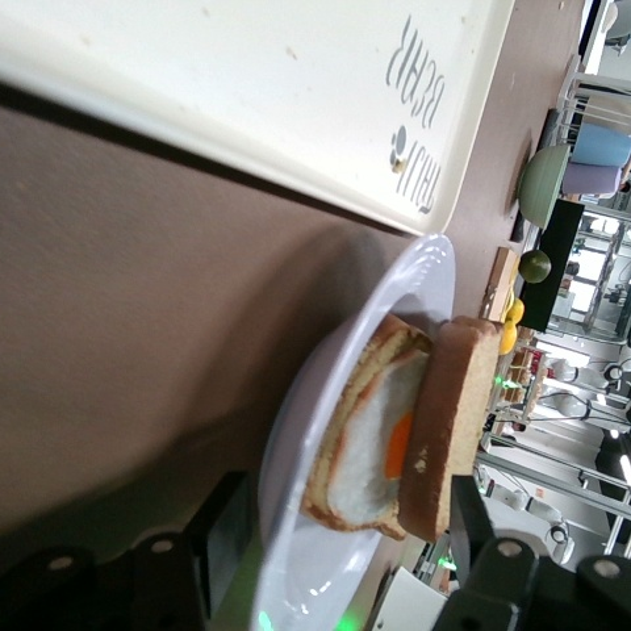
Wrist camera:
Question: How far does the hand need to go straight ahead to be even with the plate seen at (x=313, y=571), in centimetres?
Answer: Around 8.4 cm

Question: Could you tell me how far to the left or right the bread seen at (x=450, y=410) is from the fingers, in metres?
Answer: Right 0.039 m

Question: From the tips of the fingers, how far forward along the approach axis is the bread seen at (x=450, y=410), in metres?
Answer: Around 0.058 m

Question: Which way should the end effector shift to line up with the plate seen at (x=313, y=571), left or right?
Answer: Left

